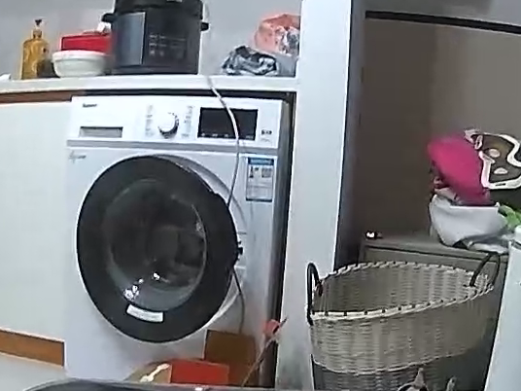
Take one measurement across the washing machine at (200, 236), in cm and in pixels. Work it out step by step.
Physical span ≈ 56.1 cm
Opposite edges: (73, 235), (283, 238)
Span in pixels = √((283 - 73)² + (238 - 235)²) = 210 px
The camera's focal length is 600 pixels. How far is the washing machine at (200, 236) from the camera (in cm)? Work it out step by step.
Distance from the camera = focal length × physical span / span in pixels = 600 × 56.1 / 210 = 160.3 cm
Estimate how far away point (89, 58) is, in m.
1.651
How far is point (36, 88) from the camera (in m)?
1.642
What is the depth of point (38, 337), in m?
1.836
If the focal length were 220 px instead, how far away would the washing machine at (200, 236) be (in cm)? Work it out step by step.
Distance from the camera = focal length × physical span / span in pixels = 220 × 56.1 / 210 = 58.8 cm
